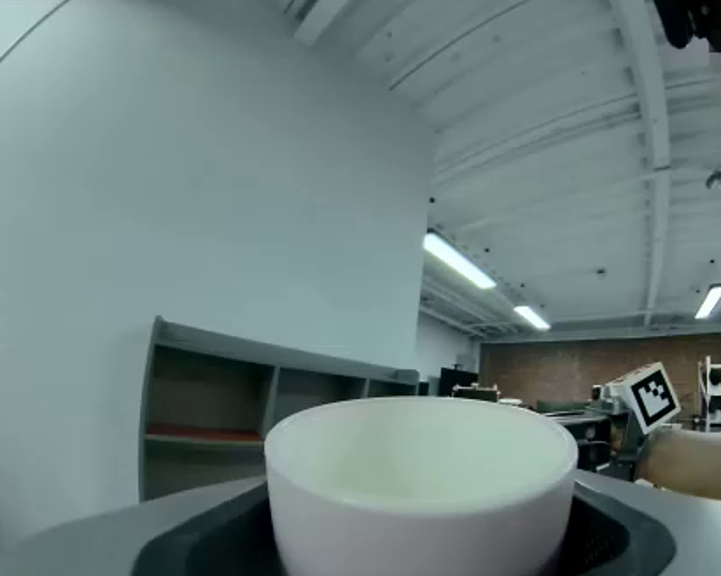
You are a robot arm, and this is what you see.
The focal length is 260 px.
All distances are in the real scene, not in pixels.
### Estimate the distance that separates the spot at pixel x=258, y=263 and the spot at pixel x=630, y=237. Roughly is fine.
Close to 319 centimeters.

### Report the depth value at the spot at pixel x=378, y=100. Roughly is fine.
138 centimeters.

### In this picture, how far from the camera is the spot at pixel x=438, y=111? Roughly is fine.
It's about 156 centimeters away.

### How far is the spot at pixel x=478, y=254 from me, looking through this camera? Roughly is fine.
The depth is 306 centimeters.

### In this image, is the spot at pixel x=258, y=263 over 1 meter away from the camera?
no

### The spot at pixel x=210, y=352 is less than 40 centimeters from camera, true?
no

